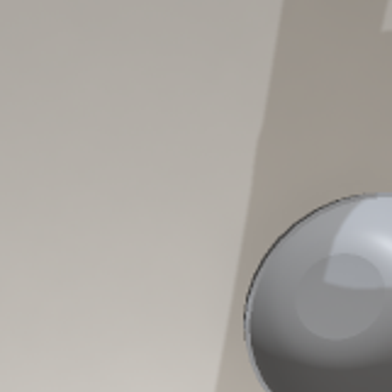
Relative to the camera, the bowl seen at <373, 315> sits at a depth of 440 mm.
Along the camera's viewing axis, the point at <356, 385> is 426 mm out.
From the viewpoint of this photo, the point at <110, 378> is 421 mm away.
The point at <94, 32> appears at a camera distance of 395 mm.
The point at <125, 288> appears at a camera distance of 416 mm.
From the viewpoint of this photo, the point at <20, 86> is 391 mm away.
